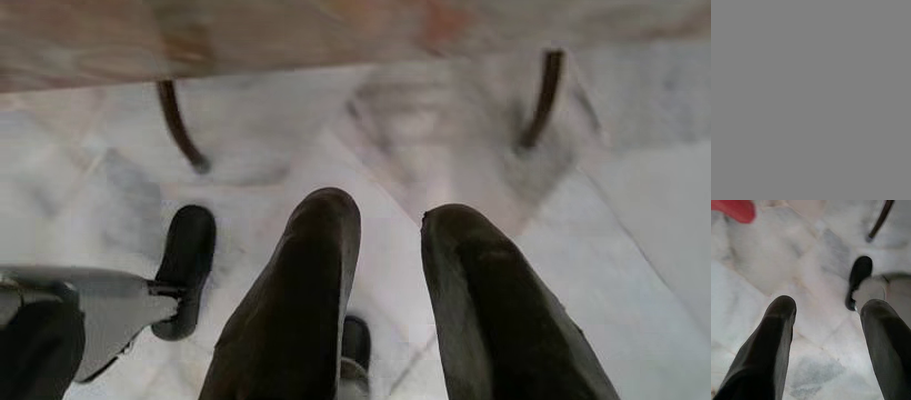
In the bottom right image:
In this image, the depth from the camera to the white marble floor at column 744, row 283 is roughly 64.7 centimetres.
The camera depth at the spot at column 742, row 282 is 64.7 centimetres.
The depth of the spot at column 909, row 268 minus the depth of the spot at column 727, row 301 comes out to -9.5 centimetres.
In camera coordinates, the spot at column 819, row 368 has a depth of 66.6 centimetres.
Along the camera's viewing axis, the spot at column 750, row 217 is 58.4 centimetres out.
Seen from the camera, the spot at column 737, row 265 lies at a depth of 63.9 centimetres.
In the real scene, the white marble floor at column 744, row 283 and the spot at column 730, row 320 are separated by 16.0 centimetres, point to point.
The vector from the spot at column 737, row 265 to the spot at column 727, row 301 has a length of 14.9 centimetres.
